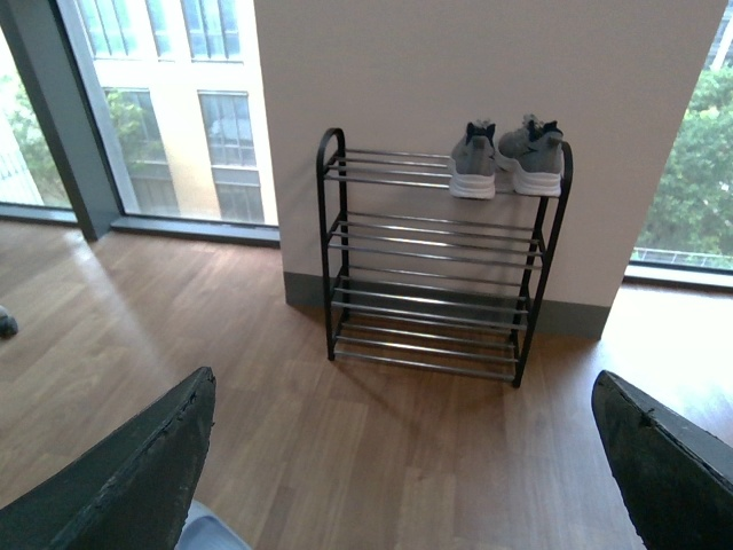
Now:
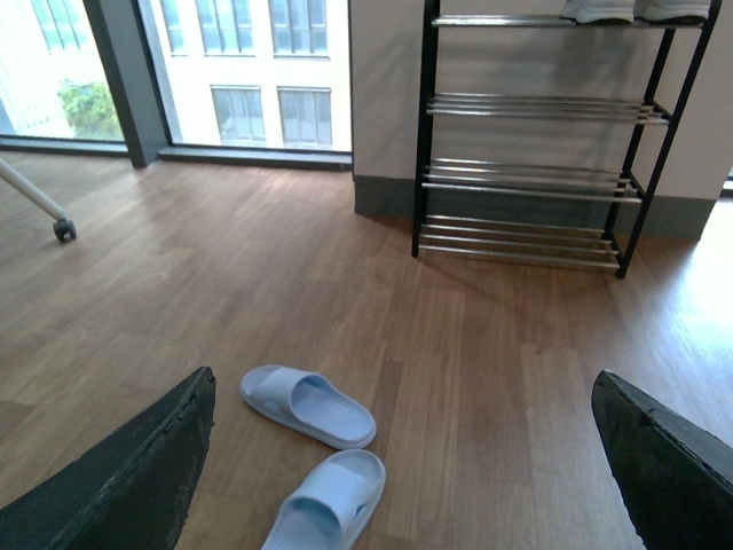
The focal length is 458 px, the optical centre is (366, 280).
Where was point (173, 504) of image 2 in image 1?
on the gripper
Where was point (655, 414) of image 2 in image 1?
on the gripper
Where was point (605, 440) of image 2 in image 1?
on the gripper
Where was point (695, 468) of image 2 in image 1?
on the gripper
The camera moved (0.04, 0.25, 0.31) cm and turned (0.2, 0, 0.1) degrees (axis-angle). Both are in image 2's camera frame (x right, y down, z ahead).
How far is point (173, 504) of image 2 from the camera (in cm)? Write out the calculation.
Match in image 1: it moves with the camera, so can't triangulate
Depth: about 8.2 cm
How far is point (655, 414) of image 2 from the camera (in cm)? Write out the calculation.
Match in image 1: it moves with the camera, so can't triangulate
Depth: about 8.1 cm
